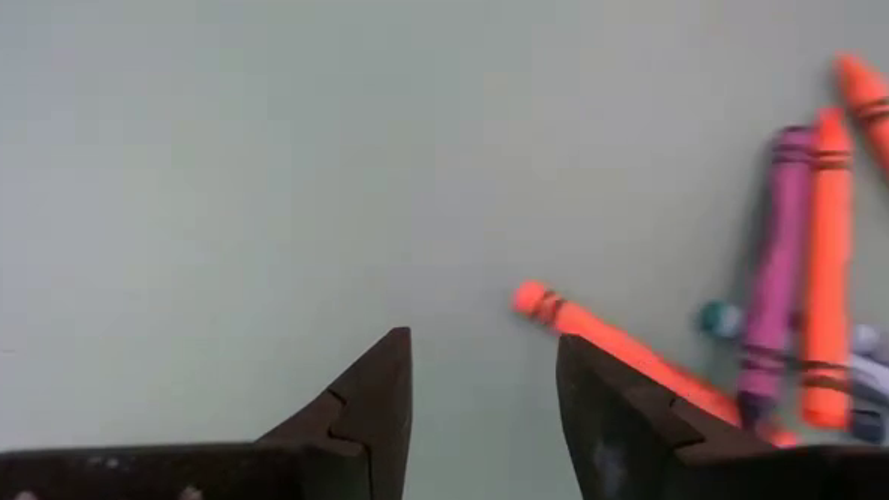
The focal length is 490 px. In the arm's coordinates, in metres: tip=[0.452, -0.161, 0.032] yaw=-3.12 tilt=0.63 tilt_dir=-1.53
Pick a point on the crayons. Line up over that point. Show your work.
Crayons: pixel (826, 319)
Where the gripper would land: (479, 364)
Offset right in the picture ≈ 0.084 m
Offset up in the picture ≈ 0.010 m
Picture right, in the arm's axes = (cos(yaw), sin(yaw)) = (cos(-3.12), sin(-3.12)) = (-1.000, -0.022)
Picture up, in the arm's axes = (-sin(yaw), cos(yaw)) = (0.022, -1.000)
Move = offset right · picture right + offset up · picture up = 0.084 · (-1.000, -0.022) + 0.010 · (0.022, -1.000) = (-0.084, -0.012) m
New position = tip + move = (0.452, -0.161) + (-0.084, -0.012) = (0.368, -0.173) m
Distance to move = √((-0.084)² + (-0.012)²) = 0.085 m
Lined up before the move (within 0.02 m)? 0.085 ≥ 0.02, so no
